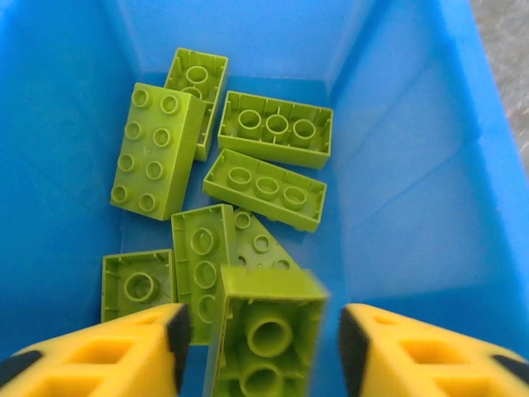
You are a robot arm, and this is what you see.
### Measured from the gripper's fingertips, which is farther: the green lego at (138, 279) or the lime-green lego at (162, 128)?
lime-green lego

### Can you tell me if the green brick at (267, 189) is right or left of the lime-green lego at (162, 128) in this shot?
right

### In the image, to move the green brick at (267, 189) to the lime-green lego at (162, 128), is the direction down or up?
up

